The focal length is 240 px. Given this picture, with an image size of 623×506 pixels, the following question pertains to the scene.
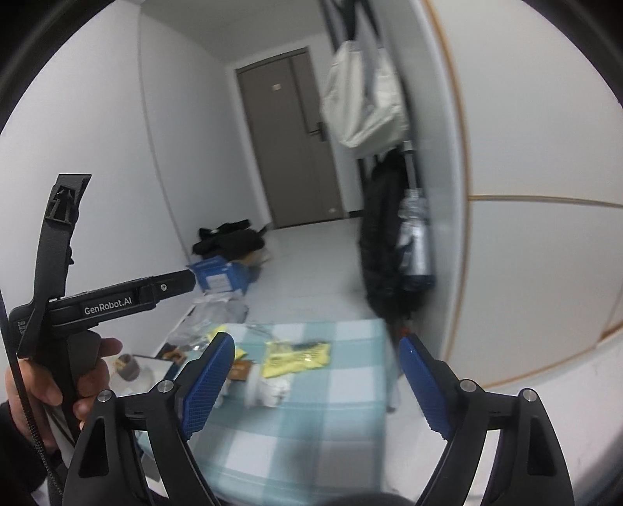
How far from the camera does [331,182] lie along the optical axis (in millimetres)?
2420

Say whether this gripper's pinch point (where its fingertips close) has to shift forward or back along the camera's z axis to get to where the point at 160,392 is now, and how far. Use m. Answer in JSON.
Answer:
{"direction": "back", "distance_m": 0.062}

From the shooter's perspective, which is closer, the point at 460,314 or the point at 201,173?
the point at 460,314

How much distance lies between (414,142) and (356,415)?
0.55 m

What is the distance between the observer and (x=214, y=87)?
5.468 ft

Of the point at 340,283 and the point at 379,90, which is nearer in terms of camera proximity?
the point at 379,90

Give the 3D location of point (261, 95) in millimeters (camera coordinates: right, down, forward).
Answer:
(-600, -1876, 2029)

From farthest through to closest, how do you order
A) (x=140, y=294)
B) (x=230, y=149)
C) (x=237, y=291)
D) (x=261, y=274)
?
(x=230, y=149) → (x=261, y=274) → (x=237, y=291) → (x=140, y=294)

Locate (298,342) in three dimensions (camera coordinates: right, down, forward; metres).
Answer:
(-0.039, 0.150, 0.483)

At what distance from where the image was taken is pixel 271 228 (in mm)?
2754

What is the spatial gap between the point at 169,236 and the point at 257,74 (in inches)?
80.44

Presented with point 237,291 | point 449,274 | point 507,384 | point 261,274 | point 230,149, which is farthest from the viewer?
point 230,149

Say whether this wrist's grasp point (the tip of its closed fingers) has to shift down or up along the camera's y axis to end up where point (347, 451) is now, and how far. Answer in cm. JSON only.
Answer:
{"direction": "down", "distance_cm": 21.6}

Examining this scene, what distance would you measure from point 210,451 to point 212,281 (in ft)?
4.35

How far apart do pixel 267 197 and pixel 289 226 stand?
0.42m

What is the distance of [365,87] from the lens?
427 mm

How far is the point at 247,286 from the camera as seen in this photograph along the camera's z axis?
162.9cm

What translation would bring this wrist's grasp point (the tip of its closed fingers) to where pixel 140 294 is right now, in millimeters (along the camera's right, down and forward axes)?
(-118, -21, -2)

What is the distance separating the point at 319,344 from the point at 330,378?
8.5cm

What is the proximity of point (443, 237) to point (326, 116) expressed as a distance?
37.0 centimetres

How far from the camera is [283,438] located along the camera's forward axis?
29.9 cm

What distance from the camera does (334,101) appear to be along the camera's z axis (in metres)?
0.45

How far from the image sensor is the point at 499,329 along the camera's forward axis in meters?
0.42

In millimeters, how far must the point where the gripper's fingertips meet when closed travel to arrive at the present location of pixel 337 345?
346

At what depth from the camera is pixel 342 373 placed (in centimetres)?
39.3

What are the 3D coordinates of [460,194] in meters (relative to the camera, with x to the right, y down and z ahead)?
(0.216, -0.115, 0.305)

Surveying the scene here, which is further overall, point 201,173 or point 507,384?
point 201,173
